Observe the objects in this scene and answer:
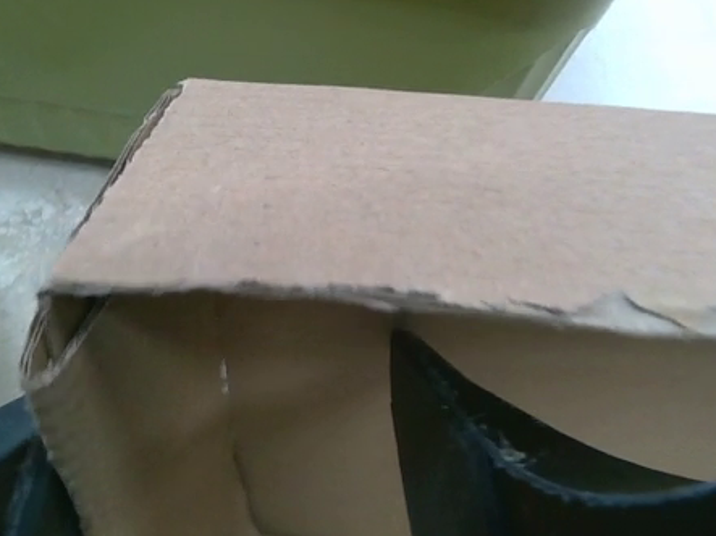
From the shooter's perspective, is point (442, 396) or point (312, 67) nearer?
point (442, 396)

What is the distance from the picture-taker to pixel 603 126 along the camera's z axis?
12.2 cm

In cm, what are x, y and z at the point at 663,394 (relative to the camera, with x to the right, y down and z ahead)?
(7.5, 3.1, 16.1)

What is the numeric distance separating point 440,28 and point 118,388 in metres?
0.158

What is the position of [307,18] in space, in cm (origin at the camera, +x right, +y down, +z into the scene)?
(-1.7, -8.3, 20.4)

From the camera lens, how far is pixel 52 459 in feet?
0.272

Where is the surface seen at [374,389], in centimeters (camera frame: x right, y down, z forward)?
(0.4, 3.2, 16.7)

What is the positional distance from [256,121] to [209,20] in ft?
0.372

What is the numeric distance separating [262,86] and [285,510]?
0.467 feet

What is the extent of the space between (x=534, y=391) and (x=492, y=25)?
0.119 metres

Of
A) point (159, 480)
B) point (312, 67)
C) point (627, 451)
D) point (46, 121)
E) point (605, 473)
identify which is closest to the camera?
point (605, 473)

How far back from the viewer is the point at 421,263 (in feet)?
0.277

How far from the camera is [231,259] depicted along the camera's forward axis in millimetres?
82

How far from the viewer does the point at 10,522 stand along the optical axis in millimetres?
72

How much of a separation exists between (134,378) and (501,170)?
7.3 centimetres

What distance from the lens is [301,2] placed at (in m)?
0.198

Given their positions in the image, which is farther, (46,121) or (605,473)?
(46,121)

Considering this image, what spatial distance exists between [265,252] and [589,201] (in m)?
0.052

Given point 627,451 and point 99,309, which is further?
point 627,451

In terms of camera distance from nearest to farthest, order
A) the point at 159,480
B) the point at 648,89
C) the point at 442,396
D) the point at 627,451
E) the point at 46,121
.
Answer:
the point at 442,396 → the point at 159,480 → the point at 627,451 → the point at 46,121 → the point at 648,89

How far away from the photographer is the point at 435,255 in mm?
86

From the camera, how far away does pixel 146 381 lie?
0.115 m

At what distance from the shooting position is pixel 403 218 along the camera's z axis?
0.093 m
